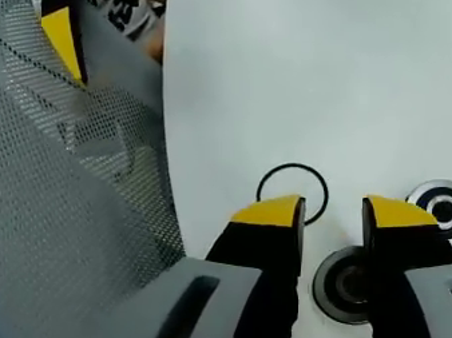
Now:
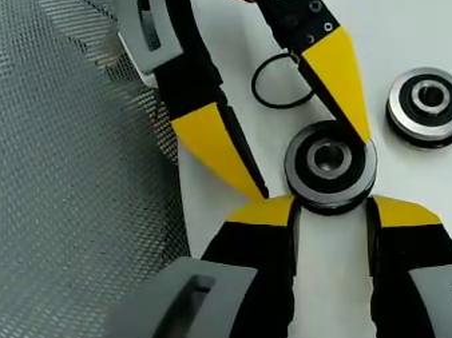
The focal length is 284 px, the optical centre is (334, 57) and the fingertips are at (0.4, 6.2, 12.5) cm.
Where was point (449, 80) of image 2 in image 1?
out of view
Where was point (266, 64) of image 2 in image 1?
[272, 173]
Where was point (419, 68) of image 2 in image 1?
[432, 181]
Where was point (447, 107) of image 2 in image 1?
out of view
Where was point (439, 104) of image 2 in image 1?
out of view
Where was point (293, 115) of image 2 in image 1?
[316, 234]
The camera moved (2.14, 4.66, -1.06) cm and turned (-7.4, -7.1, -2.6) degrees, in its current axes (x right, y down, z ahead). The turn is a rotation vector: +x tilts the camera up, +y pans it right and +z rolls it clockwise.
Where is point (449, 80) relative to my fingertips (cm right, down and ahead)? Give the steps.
Same point in image 1: out of view, so can't triangulate
Depth ≈ 14.2 cm
Right of the camera ≈ 6.2 cm
Down from the camera ≈ 1.2 cm
From the fingertips = (right, down, depth) − fingertips = (6.2, 1.2, 14.2) − (0.4, 6.2, 12.5) = (5.8, -5.0, 1.7) cm
Between the fingers? no
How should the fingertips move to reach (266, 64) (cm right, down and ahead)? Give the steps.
Same point in image 1: (272, 173)
Lens distortion: too large to triangulate
Depth ≈ 18.6 cm
Right of the camera = (x − centre x) × depth ÷ focal length = (266 − 334) × 18.6 ÷ 284 = -4.5 cm
Down from the camera = (y − centre y) × depth ÷ focal length = (64 − 57) × 18.6 ÷ 284 = 0.5 cm
From the fingertips = (right, down, depth) − fingertips = (-4.5, 0.5, 18.6) − (0.4, 6.2, 12.5) = (-4.9, -5.7, 6.1) cm
Between the fingers? no
